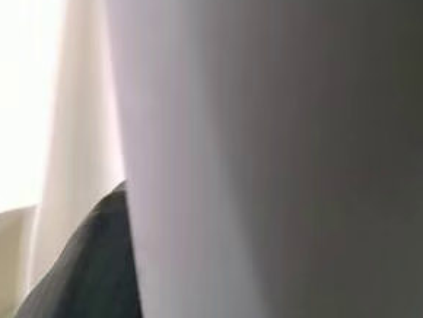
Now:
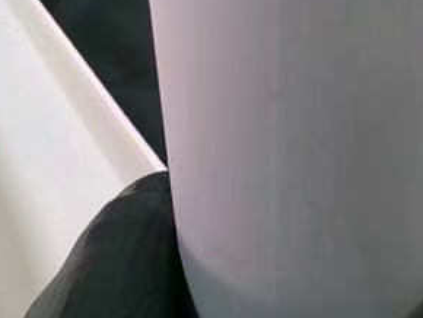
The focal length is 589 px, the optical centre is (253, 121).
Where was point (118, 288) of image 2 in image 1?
on the gripper
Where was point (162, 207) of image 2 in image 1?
on the gripper
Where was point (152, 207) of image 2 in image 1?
on the gripper
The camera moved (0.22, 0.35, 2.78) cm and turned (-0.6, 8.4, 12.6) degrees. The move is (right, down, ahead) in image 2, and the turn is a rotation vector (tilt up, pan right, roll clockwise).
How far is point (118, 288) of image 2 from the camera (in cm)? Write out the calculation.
Same point in image 1: it moves with the camera, so can't triangulate
Depth by eye ≈ 6.1 cm
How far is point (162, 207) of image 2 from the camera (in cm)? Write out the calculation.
Same point in image 1: it moves with the camera, so can't triangulate
Depth by eye ≈ 7.3 cm
